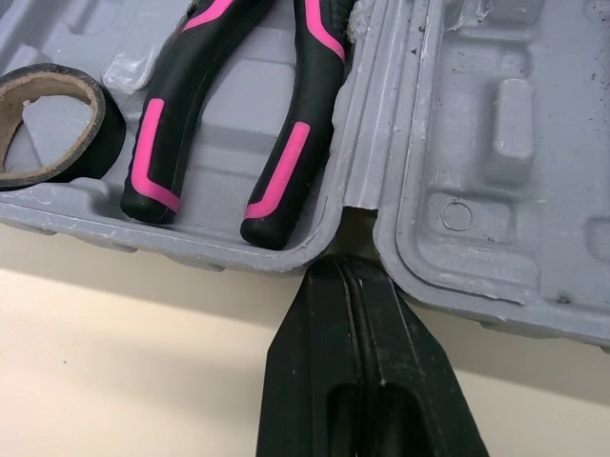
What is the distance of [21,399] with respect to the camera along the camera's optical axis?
9.8 centimetres

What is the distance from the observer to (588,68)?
0.344ft

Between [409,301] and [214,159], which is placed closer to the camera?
[409,301]

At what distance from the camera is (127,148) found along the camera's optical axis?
4.41 inches

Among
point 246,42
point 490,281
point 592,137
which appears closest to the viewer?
point 490,281

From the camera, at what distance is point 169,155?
99 mm

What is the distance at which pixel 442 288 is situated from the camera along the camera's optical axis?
7.7 cm

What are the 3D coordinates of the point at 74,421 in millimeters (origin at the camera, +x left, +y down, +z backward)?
(59, 49, -95)

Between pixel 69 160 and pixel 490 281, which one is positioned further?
pixel 69 160

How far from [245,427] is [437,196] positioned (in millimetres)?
74

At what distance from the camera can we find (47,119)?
0.373 ft

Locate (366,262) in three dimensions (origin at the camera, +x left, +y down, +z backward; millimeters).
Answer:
(-14, 8, -88)

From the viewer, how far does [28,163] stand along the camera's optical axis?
0.11m

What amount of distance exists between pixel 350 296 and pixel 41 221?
79 mm

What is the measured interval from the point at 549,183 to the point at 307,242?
0.07 meters

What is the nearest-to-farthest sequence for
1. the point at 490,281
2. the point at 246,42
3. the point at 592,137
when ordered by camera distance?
1. the point at 490,281
2. the point at 592,137
3. the point at 246,42

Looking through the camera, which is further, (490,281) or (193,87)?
(193,87)

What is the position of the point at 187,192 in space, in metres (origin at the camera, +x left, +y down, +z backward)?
(0.033, -0.010, -0.104)

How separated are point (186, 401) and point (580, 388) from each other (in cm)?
9.3

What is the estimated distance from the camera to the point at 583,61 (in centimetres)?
10.6

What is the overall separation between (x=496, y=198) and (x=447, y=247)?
2.6 cm

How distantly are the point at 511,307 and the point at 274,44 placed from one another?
0.314ft

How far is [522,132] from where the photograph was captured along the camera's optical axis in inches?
3.85
